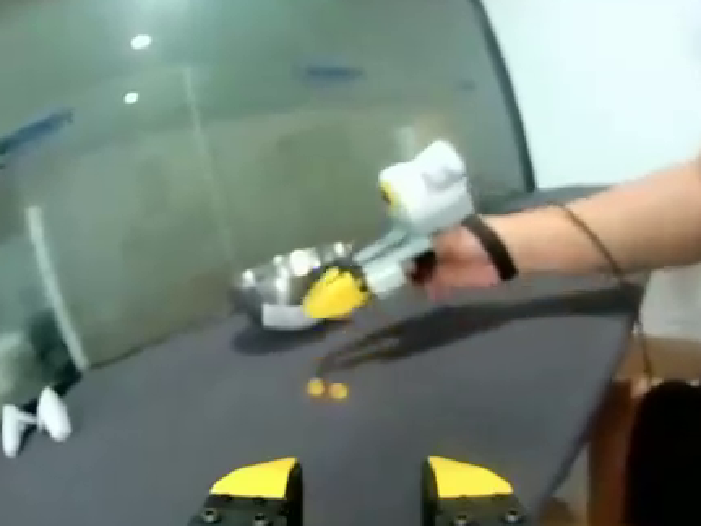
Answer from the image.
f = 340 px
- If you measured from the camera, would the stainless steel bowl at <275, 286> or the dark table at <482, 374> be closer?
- the dark table
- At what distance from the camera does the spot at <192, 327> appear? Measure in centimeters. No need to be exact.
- approx. 68 cm
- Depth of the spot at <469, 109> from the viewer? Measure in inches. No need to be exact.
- approx. 47 in
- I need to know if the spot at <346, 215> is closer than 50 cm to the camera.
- no
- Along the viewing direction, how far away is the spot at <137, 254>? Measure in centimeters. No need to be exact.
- approx. 64 cm
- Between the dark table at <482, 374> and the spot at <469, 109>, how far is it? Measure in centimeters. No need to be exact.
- approx. 123 cm
